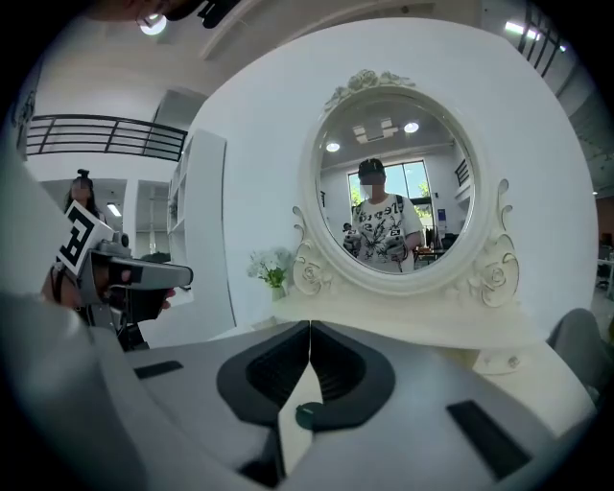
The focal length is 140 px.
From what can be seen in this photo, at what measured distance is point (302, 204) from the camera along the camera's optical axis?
458mm

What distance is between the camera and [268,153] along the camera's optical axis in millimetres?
615

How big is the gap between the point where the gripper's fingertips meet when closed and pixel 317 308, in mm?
333

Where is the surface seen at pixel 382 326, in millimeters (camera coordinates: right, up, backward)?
(164, -173, -281)

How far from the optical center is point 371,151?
0.368 meters

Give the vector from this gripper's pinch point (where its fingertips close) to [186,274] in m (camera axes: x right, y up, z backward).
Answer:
(-0.154, 0.019, -0.050)

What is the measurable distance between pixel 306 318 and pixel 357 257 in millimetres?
219

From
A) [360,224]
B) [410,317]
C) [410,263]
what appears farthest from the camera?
[360,224]

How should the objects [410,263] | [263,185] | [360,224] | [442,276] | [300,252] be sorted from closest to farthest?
[442,276], [410,263], [360,224], [300,252], [263,185]

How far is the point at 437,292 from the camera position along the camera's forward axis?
0.269 metres

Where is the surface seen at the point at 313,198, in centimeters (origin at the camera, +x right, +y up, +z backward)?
(1.4, 16.1, -44.3)

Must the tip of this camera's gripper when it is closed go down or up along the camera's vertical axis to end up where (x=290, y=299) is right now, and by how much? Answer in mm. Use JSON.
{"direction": "down", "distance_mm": 127}

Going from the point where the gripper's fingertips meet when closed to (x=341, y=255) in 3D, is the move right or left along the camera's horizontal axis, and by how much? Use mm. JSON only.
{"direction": "right", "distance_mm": 98}

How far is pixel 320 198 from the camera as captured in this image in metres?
0.452

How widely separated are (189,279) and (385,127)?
59.6 cm

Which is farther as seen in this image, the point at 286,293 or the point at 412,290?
the point at 286,293

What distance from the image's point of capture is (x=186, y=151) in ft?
2.721

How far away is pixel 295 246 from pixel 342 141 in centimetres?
41.0

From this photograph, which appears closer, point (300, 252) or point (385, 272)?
point (385, 272)

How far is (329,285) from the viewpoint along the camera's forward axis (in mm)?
439

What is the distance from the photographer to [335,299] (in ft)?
1.419

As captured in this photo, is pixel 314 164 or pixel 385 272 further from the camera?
pixel 314 164

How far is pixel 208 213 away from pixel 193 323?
0.705m

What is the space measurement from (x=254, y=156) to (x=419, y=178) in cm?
75.5

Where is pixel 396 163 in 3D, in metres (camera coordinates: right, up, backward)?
(0.249, 0.242, -0.338)

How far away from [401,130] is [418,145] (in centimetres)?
6.9

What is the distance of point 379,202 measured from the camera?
0.375 meters
